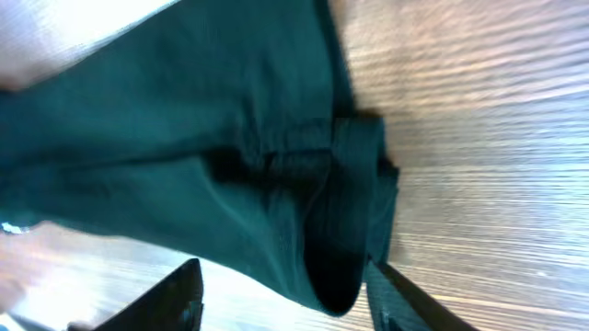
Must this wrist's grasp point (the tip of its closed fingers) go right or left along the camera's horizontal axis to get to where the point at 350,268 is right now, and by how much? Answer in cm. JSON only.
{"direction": "right", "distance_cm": 3.0}

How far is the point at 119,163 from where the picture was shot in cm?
21.7

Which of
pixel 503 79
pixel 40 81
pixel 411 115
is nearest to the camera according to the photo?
pixel 503 79

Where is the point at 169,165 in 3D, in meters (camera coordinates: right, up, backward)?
(-0.079, -0.001, -0.194)

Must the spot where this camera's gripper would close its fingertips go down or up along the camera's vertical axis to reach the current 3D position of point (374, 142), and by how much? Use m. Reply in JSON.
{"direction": "up", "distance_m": 0.045}

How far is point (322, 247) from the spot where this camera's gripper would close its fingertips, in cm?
5.8

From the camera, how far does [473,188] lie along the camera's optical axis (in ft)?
0.458

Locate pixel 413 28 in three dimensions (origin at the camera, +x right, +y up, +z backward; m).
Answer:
(0.048, 0.053, -0.116)

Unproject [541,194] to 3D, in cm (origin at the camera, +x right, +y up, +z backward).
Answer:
(11.0, -1.3, -12.9)

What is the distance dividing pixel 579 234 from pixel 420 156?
77 mm

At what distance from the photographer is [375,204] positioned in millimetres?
145

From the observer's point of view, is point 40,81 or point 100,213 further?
point 100,213

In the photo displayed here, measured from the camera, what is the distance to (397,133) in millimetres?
140

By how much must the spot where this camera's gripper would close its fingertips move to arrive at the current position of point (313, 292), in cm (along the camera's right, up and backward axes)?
(1.1, -3.0, -5.6)

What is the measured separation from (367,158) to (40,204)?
302 millimetres

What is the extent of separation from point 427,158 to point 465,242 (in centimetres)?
5.4

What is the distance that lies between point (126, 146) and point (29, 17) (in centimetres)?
10.1

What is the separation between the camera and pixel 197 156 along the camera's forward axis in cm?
18.0

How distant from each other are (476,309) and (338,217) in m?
0.112

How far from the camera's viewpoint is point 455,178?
0.461 feet

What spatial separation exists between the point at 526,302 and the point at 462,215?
2.60 inches

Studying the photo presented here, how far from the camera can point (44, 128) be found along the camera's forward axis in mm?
230

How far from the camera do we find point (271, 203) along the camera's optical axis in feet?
0.486

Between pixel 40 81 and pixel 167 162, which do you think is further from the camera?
pixel 40 81

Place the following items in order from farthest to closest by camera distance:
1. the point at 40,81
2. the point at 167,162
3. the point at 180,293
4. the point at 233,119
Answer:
the point at 40,81 > the point at 167,162 > the point at 233,119 > the point at 180,293

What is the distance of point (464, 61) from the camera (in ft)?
0.377

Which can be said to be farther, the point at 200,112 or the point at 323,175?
the point at 200,112
